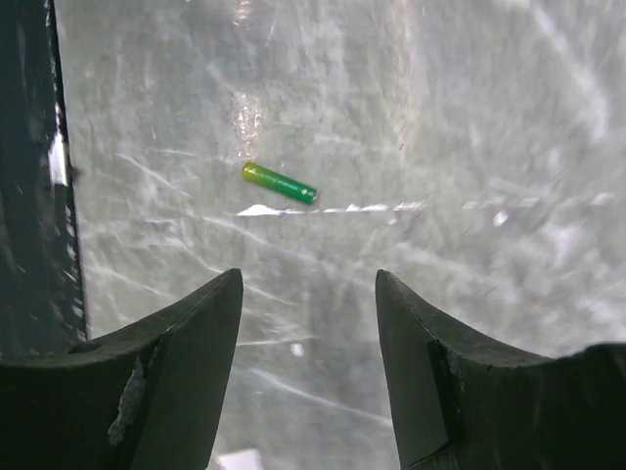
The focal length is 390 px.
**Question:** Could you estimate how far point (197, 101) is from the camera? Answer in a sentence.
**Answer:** I'd say 224 mm.

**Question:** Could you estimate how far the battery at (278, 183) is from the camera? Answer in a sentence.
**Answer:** I'd say 221 mm.

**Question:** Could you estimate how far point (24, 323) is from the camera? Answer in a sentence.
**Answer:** I'd say 245 mm.

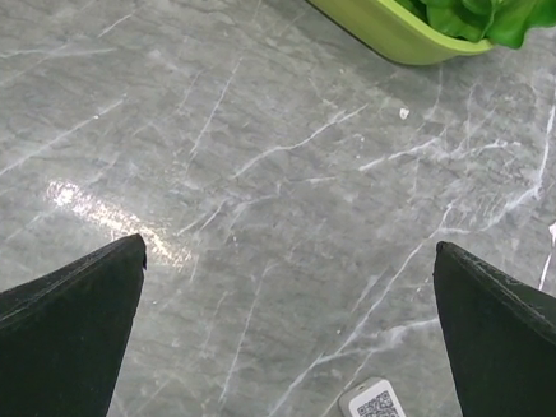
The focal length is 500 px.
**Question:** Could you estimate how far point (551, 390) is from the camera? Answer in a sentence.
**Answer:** I'd say 76 mm.

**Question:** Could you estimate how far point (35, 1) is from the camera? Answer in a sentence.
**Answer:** I'd say 353 mm.

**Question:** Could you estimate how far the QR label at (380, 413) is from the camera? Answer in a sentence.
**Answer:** I'd say 339 mm.

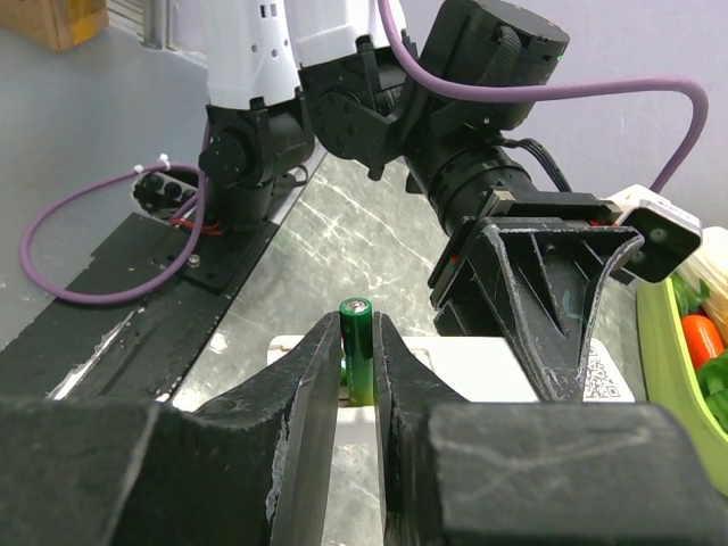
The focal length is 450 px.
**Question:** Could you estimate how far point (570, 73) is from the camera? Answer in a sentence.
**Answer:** I'd say 570 mm.

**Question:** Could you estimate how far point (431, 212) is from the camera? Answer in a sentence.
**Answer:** I'd say 616 mm.

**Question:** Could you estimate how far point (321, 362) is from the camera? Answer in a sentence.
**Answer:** I'd say 101 mm.

